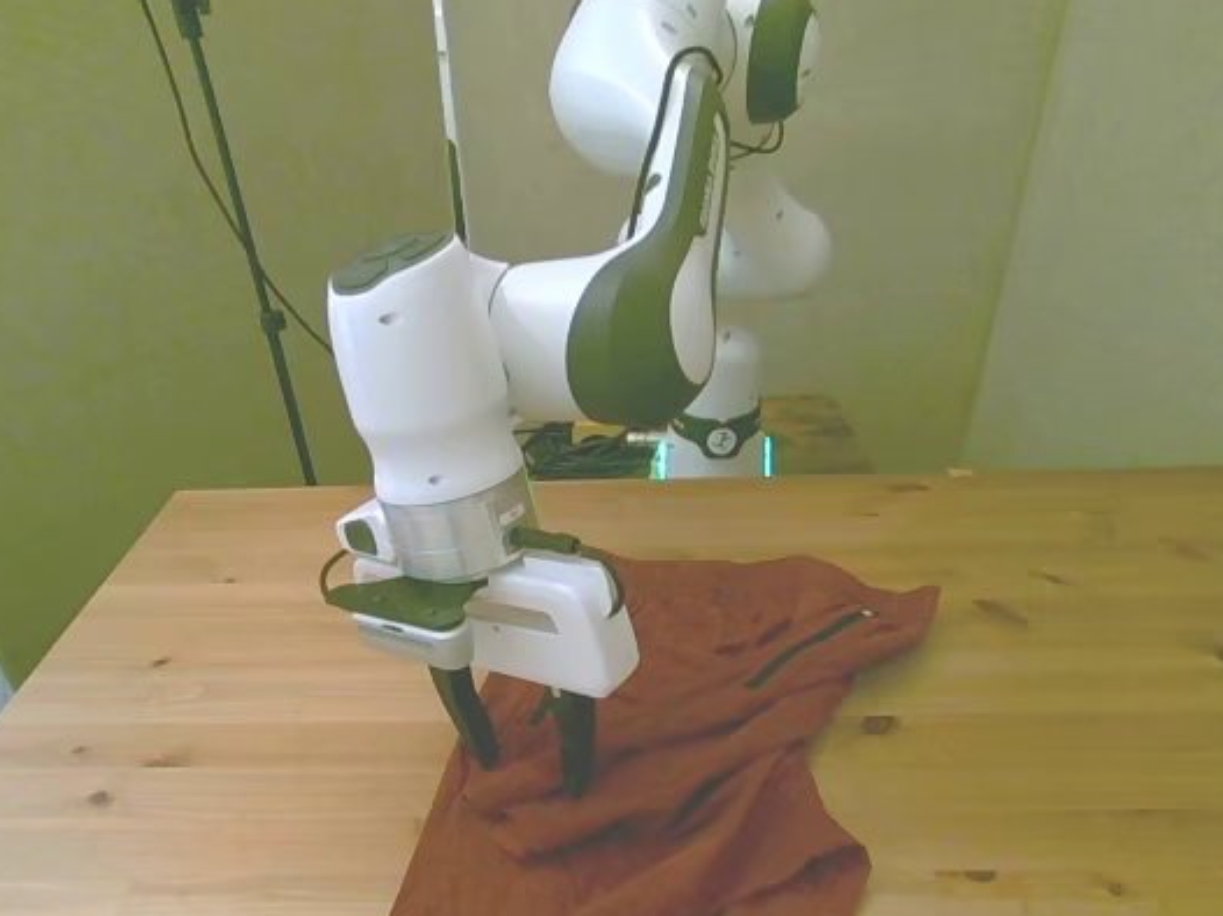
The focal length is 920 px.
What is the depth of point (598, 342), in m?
0.484
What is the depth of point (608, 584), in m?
0.491
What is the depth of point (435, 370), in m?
0.462
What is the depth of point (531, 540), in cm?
50.8
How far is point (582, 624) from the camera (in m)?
0.494
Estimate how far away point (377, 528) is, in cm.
53.4
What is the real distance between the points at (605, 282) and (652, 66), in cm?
18.8
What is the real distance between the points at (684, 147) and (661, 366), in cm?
15.2
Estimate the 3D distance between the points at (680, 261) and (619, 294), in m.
0.044
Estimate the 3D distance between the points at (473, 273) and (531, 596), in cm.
17.5
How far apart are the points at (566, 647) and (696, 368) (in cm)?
16.9
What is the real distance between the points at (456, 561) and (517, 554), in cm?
3.5
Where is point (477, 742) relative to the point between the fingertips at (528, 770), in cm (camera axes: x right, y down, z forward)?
-3.7, -1.6, 1.5
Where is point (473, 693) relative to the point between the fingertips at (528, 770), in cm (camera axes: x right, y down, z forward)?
-3.9, -5.2, 0.4
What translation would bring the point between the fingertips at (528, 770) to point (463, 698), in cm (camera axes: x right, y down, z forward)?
-4.4, -5.0, -0.2
